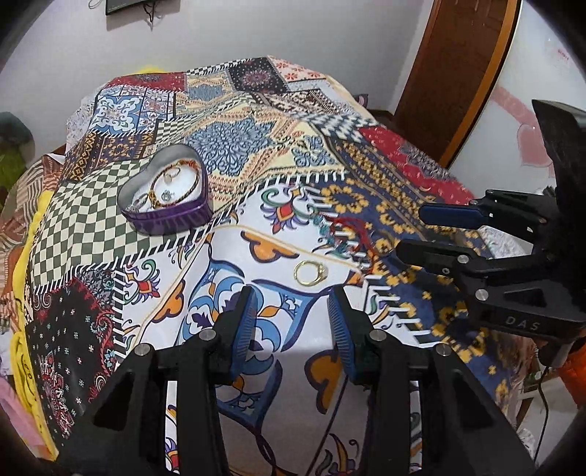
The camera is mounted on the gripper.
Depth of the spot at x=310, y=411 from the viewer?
8.4 centimeters

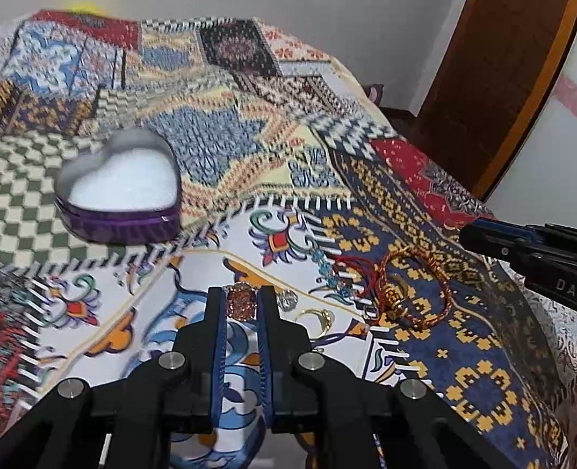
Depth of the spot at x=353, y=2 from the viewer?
138.3 centimeters

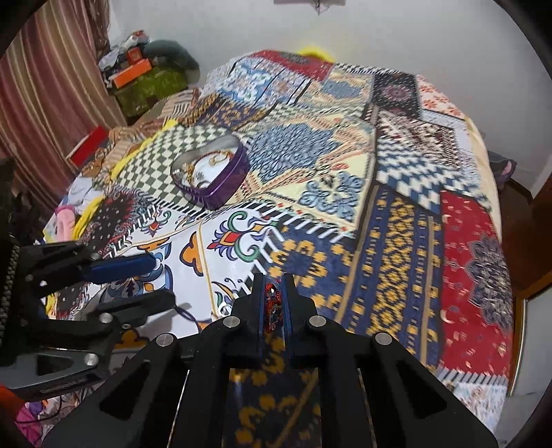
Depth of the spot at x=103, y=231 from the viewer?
24.8 centimeters

